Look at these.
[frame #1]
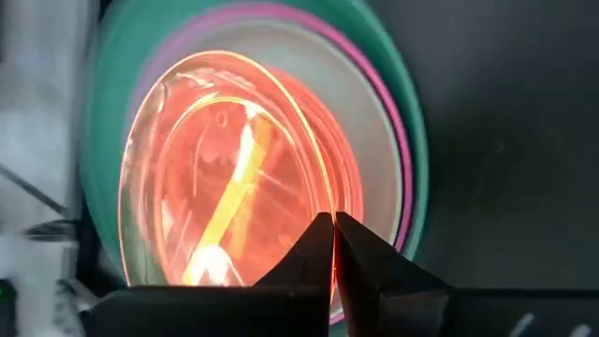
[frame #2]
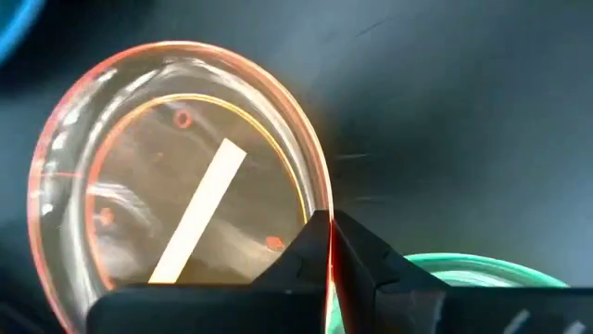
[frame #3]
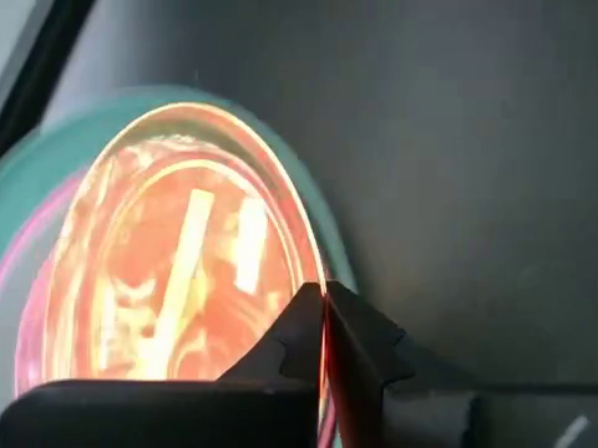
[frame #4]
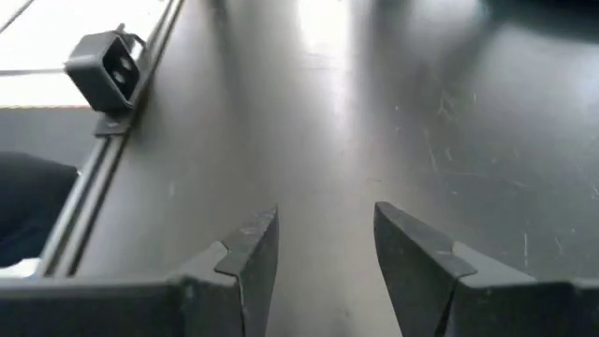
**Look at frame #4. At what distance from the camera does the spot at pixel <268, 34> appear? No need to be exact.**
34cm

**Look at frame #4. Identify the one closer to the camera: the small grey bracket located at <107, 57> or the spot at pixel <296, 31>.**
the small grey bracket located at <107, 57>

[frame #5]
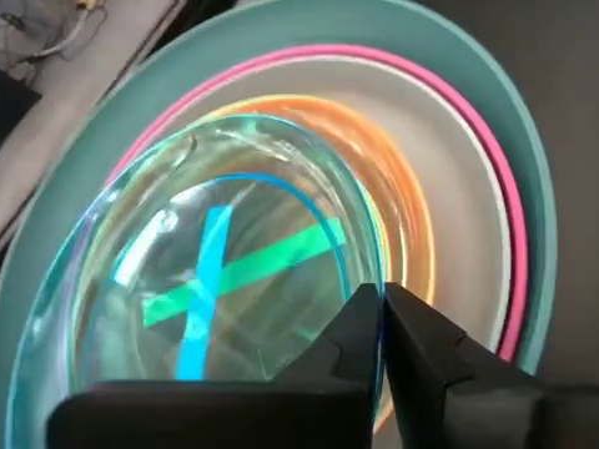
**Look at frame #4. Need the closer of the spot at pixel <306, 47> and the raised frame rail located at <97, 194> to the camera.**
the raised frame rail located at <97, 194>

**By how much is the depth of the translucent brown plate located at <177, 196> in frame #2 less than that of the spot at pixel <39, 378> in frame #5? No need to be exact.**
5cm

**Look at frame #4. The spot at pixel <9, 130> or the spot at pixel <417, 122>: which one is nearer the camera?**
the spot at pixel <417, 122>

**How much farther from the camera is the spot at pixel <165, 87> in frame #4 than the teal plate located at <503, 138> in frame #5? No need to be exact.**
15cm

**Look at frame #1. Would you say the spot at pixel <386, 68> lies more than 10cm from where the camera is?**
yes

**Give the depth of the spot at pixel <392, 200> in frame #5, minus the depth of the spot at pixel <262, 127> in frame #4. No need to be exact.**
-9cm

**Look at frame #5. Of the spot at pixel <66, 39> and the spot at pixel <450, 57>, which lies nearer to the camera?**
the spot at pixel <450, 57>

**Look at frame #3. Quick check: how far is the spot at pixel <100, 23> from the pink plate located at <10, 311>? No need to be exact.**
22cm

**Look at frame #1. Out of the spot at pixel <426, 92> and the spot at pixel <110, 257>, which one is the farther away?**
the spot at pixel <110, 257>

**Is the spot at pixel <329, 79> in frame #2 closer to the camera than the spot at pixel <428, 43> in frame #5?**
yes

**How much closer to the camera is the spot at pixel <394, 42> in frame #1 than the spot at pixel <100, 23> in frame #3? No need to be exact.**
13cm

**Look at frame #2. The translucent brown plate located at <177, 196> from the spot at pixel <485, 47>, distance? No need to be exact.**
15cm

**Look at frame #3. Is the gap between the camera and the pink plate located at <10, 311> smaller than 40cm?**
yes

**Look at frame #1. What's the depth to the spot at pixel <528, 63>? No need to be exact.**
15cm

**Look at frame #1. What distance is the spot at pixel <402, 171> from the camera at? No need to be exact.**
17cm

